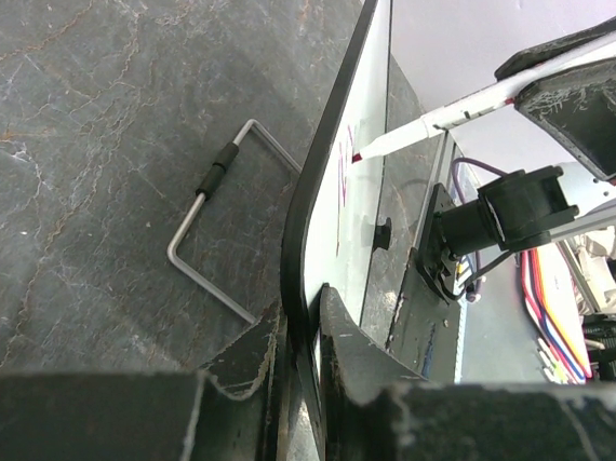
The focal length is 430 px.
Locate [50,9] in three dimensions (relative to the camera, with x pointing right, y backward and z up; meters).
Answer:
(-0.145, -0.241, 0.125)

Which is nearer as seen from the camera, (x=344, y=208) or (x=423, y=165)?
(x=344, y=208)

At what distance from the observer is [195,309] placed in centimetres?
24.3

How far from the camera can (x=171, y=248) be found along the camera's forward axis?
0.796 ft

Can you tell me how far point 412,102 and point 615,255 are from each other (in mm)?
1117

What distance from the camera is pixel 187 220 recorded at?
25.8 cm

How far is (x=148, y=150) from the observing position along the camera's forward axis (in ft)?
0.845

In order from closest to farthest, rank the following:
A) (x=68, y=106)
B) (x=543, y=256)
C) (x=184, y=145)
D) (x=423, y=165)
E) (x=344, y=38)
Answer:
(x=68, y=106), (x=184, y=145), (x=344, y=38), (x=423, y=165), (x=543, y=256)

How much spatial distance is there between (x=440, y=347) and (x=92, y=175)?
0.380m

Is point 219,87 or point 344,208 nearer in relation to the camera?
point 344,208

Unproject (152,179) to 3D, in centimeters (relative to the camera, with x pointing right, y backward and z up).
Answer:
(-9.2, -25.2, 3.0)

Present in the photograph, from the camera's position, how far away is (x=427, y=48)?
70.2 cm

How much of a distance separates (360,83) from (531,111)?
0.229 feet

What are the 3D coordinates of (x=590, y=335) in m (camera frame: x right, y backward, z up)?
(2.537, -3.724, -0.941)

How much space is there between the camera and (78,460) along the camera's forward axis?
1.16 inches

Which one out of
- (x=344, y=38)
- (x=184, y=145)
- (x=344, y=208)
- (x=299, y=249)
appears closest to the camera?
(x=299, y=249)

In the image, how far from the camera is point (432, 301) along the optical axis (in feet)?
1.576

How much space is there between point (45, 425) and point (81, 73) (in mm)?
258

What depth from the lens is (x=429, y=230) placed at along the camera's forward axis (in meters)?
0.525

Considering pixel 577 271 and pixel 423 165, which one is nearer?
pixel 423 165

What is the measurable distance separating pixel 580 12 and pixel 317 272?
0.710m

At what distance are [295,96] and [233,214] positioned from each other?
173mm

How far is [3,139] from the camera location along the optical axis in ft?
0.647
